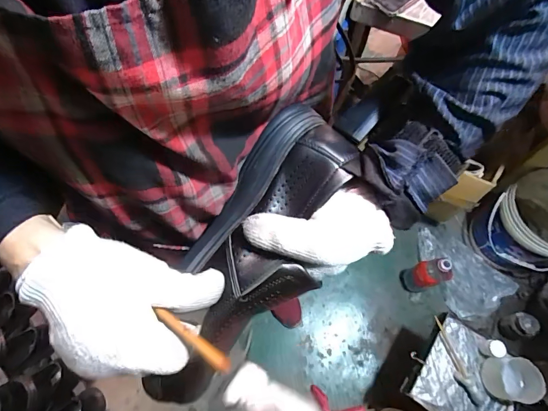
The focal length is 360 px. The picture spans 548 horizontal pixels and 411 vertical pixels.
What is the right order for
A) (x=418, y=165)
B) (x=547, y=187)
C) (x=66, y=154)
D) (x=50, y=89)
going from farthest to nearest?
(x=547, y=187) > (x=418, y=165) > (x=66, y=154) > (x=50, y=89)

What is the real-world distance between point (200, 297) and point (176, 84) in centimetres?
15.2

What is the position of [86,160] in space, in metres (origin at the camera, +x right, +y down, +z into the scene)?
(-0.120, -0.029, 0.222)

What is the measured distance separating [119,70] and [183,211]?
0.15 m

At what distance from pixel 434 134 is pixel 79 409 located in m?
1.12

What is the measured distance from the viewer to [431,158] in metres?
0.28

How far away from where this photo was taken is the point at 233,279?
0.910 ft

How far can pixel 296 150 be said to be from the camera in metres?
0.30

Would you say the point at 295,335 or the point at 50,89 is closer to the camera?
the point at 50,89

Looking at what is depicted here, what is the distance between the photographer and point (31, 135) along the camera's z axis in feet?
0.67

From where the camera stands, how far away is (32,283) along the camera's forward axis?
8.51 inches

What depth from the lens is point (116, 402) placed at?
3.795 ft

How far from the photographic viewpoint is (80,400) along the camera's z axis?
3.214ft

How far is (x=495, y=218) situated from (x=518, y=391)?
50.6 cm

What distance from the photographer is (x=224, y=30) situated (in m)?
0.16

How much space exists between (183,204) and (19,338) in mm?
1030

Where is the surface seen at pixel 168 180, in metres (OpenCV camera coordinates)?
(-0.074, -0.017, 0.248)

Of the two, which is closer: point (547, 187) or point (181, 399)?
point (181, 399)

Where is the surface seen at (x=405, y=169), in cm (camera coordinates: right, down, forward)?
(9.8, -2.7, 27.8)

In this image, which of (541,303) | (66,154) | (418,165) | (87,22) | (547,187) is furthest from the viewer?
(547,187)

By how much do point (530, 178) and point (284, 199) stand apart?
1.40 metres

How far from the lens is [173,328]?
239 mm

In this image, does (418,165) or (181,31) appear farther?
(418,165)
